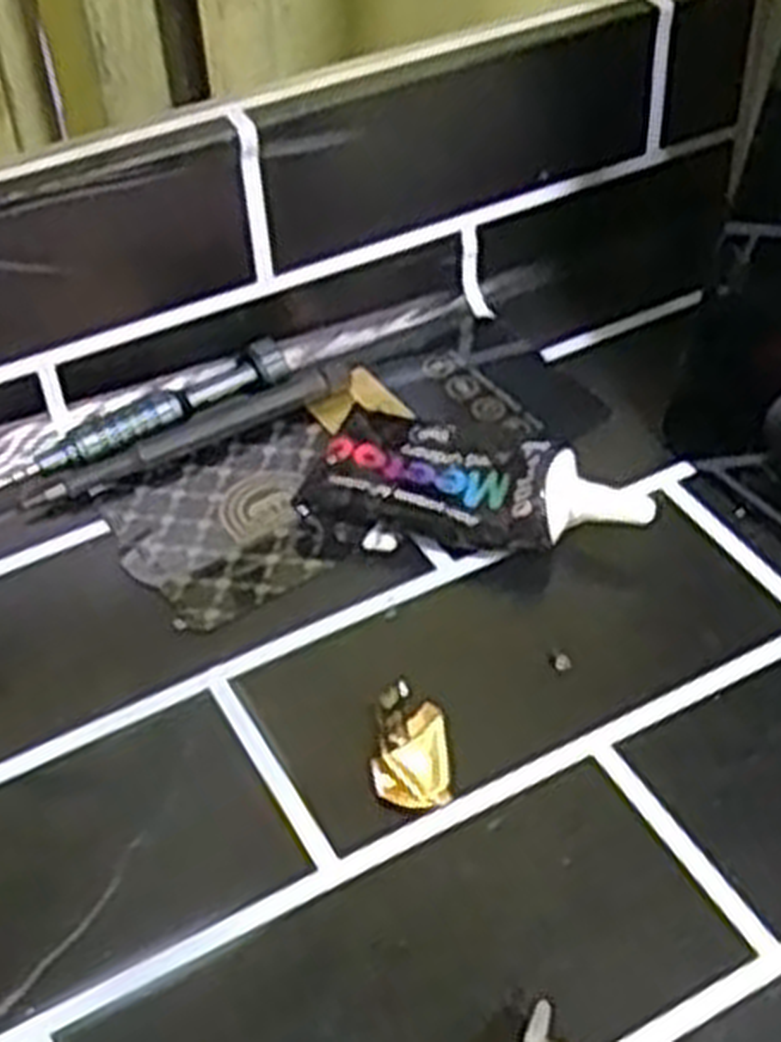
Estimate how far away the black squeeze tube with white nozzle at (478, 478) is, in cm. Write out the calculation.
Edges: (311, 464), (653, 522)
Real size ≈ 10.3 cm
Size in pixels = √((653 − 311)² + (522 − 464)²) = 347 px
Focal length ≈ 1370 px
Distance from the camera = focal length × real size / size in pixels = 1370 × 10.3 / 347 = 40.7 cm
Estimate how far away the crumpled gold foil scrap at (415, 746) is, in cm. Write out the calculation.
Edges: (405, 680), (405, 812)
Real size ≈ 3.3 cm
Size in pixels = 812 − 680 = 132 px
Distance from the camera = focal length × real size / size in pixels = 1370 × 3.3 / 132 = 34.2 cm
